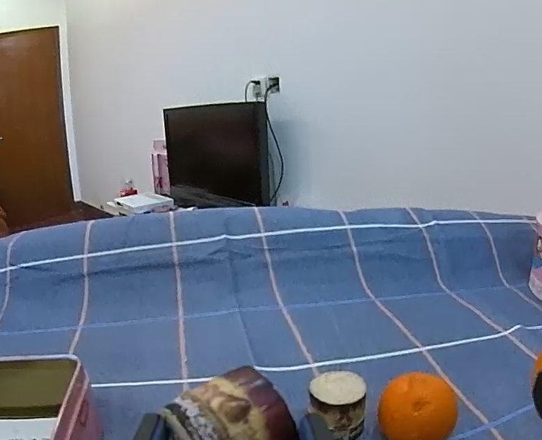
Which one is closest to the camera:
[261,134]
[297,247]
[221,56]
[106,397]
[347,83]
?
[106,397]

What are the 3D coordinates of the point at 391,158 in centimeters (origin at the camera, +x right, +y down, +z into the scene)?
(40.0, -21.5, 136.8)

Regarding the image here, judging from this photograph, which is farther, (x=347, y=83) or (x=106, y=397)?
(x=347, y=83)

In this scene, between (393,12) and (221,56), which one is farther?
(221,56)

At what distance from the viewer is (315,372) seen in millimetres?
268

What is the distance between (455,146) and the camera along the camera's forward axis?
3.870ft

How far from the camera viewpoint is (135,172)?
292.8 centimetres

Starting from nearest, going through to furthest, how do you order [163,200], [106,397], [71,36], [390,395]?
[390,395] → [106,397] → [163,200] → [71,36]

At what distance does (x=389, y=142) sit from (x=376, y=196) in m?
0.195

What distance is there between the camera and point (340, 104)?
1.486 metres

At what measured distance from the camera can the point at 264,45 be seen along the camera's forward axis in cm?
172.1

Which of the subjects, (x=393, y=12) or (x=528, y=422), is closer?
(x=528, y=422)

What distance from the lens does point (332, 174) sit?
5.171 feet

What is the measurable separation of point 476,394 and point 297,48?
1.560m

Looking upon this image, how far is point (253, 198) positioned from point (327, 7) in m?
0.833

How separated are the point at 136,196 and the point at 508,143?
186.6 cm

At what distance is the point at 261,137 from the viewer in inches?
64.57

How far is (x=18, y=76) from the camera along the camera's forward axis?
346.9 centimetres

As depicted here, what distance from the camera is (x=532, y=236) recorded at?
1.500 feet

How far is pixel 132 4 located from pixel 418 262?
2.834 meters

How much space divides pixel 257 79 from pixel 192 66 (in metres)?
0.550

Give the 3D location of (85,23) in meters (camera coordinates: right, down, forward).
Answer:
(-1.560, -1.867, 3.256)

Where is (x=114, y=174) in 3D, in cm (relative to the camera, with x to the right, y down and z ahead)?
(-124.7, -40.5, 325.8)
